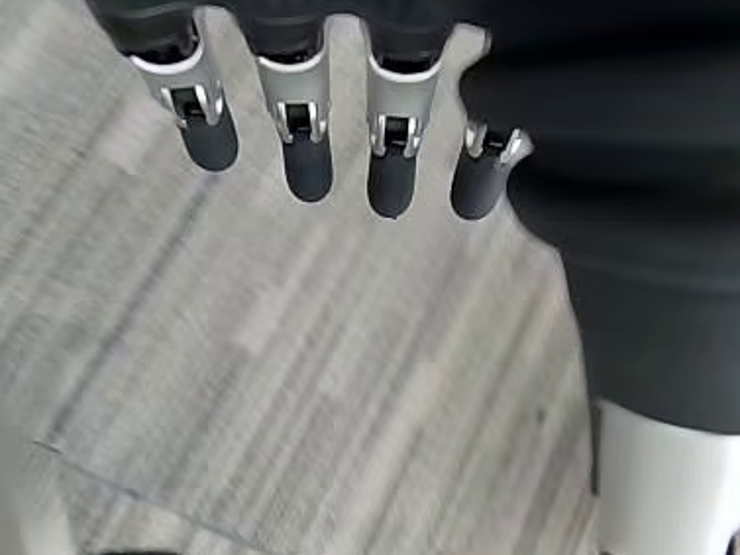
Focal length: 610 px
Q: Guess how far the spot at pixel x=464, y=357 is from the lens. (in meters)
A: about 0.725 m
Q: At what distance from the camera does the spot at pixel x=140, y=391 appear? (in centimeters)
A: about 56.0 cm
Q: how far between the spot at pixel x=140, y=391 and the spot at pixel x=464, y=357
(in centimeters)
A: about 36.7 cm
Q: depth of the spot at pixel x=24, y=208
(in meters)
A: about 0.548 m
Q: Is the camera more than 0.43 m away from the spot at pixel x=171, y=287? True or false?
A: true
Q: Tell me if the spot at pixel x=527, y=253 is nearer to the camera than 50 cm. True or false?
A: false
